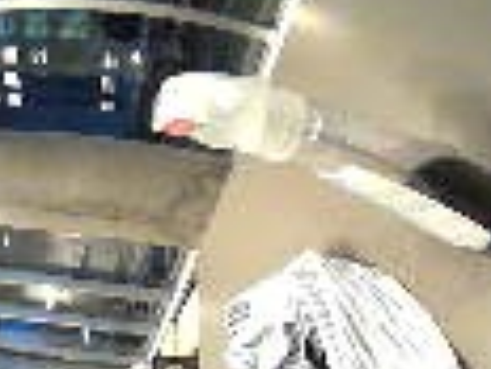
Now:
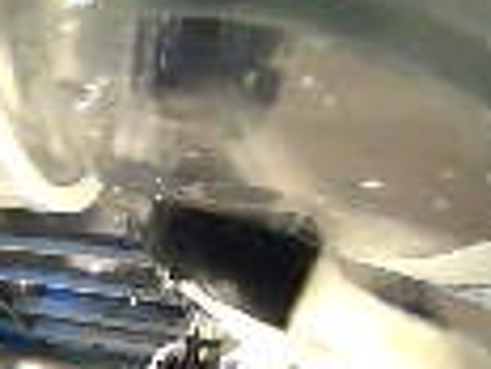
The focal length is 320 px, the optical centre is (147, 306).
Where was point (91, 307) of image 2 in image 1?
[48, 339]
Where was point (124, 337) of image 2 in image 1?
out of view
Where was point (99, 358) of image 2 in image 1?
out of view
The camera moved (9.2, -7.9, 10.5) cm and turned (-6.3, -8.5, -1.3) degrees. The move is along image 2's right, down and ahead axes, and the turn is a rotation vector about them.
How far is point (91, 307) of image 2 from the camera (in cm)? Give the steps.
In image 1: (48, 339)
Lens distortion: small
Corrected for the turn = (48, 339) rotated by (6.3, 8.5, 1.3) degrees = (98, 301)
Parallax in x = 98 - 91 = 7 px, too small to triangulate
Depth by eye: about 532.5 cm
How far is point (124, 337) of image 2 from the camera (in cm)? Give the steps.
In image 1: out of view, so can't triangulate
Depth by eye: about 589.2 cm
